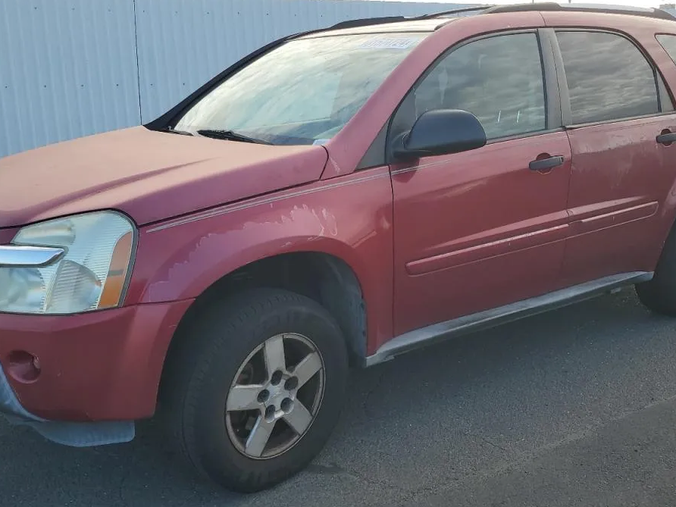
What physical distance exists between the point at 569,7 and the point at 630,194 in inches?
42.2

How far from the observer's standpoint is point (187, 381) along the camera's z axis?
2.96 meters

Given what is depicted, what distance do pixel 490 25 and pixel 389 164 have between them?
3.38 feet

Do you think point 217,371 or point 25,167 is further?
point 25,167

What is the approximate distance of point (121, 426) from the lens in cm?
292

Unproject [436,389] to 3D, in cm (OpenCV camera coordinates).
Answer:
(50, 69, 423)

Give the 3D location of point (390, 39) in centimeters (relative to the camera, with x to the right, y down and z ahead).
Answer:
(25, -101, 398)

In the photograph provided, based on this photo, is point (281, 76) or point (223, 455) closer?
point (223, 455)

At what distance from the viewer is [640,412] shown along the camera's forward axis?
3883mm

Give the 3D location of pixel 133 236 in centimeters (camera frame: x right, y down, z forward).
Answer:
(-70, -6, 284)

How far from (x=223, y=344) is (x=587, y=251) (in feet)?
7.30

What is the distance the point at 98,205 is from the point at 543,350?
283cm

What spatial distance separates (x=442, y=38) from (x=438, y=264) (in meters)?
1.03

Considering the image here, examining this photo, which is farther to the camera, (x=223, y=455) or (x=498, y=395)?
(x=498, y=395)

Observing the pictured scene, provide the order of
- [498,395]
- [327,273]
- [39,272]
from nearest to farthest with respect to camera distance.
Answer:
[39,272], [327,273], [498,395]

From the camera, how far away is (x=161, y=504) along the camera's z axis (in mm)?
3140

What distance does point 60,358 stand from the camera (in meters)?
2.74

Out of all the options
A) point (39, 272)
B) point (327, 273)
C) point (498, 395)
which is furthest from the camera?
point (498, 395)

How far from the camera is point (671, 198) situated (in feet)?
15.5

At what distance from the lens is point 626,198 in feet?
14.7

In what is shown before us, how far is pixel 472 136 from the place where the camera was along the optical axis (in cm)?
349

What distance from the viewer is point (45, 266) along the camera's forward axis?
279 cm

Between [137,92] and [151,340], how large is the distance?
30.2 ft
